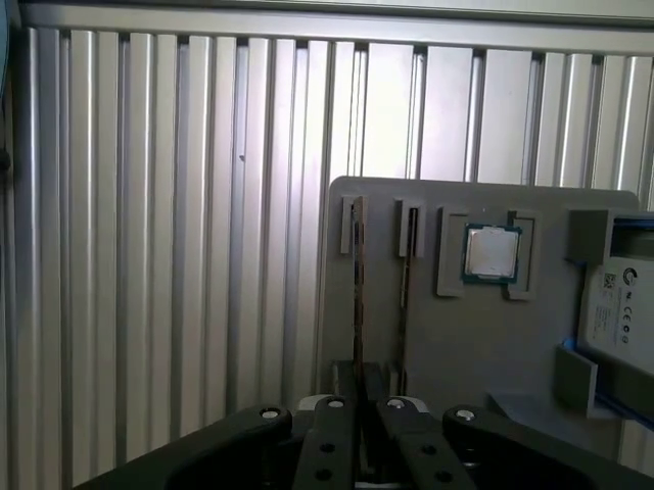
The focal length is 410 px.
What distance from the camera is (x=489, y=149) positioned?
27.0 cm

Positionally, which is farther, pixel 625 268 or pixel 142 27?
pixel 142 27

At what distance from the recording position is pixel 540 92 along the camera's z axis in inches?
10.53

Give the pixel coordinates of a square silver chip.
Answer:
(491, 252)

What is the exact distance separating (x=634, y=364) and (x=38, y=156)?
15.44 inches

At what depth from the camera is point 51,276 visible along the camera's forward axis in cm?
28.0

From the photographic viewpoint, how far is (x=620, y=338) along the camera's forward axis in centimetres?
23.0

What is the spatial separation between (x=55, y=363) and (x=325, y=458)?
0.919 ft

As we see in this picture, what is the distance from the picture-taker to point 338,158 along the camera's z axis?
272 millimetres

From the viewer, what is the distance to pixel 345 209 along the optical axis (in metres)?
0.261

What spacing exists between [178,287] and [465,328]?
199mm

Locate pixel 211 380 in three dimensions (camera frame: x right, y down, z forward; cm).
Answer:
(-8.2, 9.3, 28.5)

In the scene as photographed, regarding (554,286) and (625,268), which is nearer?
(625,268)

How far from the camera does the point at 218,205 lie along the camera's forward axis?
0.275 metres

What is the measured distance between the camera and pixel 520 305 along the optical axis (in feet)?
0.891

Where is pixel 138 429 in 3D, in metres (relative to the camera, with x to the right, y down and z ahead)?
(-0.136, 0.130, 0.288)

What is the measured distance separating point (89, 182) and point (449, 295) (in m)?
0.254

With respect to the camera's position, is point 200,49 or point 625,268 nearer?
point 625,268
